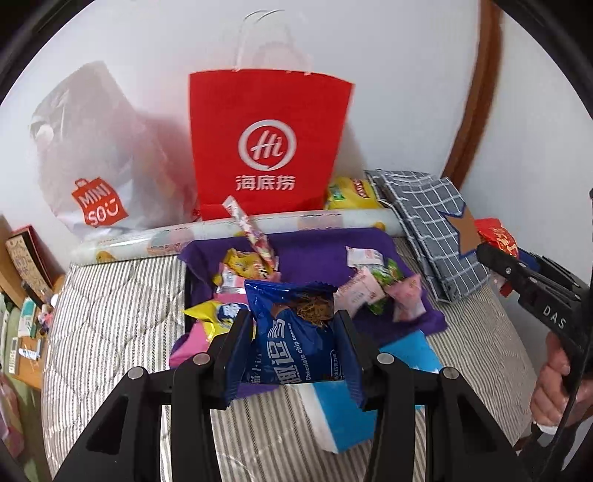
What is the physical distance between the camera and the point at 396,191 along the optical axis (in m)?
0.398

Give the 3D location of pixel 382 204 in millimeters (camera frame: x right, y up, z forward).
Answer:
(199, 120, 470)

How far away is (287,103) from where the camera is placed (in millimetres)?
264

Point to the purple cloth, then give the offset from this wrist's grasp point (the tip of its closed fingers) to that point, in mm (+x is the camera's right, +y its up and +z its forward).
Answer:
(326,255), offset (55, 39, 243)

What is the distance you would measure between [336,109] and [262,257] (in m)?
0.248

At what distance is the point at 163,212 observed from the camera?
0.326m

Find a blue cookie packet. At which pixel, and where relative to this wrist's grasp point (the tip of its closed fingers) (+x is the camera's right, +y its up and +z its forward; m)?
[297, 333], offset (0.002, -0.002, -0.024)

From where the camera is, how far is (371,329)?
0.960 ft

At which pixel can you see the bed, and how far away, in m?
(118, 307), 0.261 m

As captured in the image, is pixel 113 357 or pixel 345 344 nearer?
pixel 345 344

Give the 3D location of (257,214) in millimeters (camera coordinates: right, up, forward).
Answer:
(-64, 77, 398)

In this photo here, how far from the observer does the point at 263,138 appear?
11.79 inches

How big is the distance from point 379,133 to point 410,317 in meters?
0.415

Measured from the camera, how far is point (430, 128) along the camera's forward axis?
45.5cm

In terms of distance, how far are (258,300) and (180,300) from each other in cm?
22.5

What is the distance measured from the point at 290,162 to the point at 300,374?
0.317 meters

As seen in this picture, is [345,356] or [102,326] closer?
[345,356]

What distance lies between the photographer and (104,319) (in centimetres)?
24.3

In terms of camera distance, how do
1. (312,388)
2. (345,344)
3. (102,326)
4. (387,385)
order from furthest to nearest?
(102,326), (312,388), (345,344), (387,385)

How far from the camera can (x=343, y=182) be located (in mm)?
476
